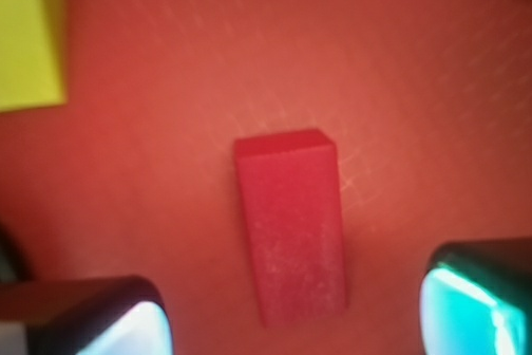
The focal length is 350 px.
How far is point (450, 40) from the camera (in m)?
0.134
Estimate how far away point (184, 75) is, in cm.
12.1
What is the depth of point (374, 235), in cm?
12.7
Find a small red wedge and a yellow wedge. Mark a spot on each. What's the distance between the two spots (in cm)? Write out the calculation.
Small red wedge: pixel (290, 226), depth ≈ 11.0 cm
Yellow wedge: pixel (20, 14), depth ≈ 10.6 cm
Offset across the image ≈ 11.3 cm
Depth offset = 11.0 - 10.6 = 0.4 cm
Total distance = √(offset across the image² + depth offset²) = √(11.3² + 0.4²) = 11.3 cm
